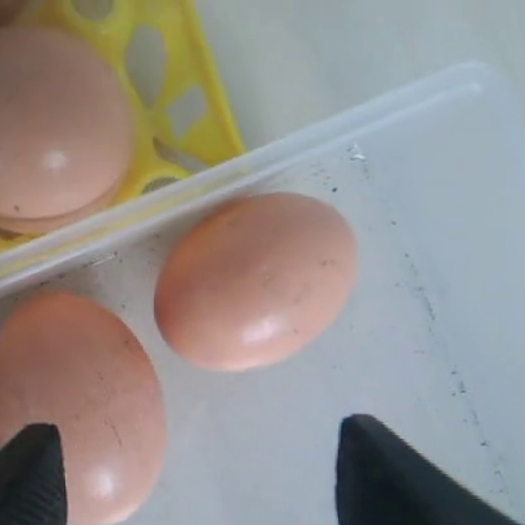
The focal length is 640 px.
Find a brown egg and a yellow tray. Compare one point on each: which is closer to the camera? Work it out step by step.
Brown egg: pixel (69, 368), depth ≈ 14.8 cm
Yellow tray: pixel (154, 42), depth ≈ 17.0 cm
Comparison: 14.8 < 17.0
Answer: brown egg
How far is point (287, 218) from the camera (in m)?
0.163
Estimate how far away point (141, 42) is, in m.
0.172
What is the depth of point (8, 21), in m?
0.140
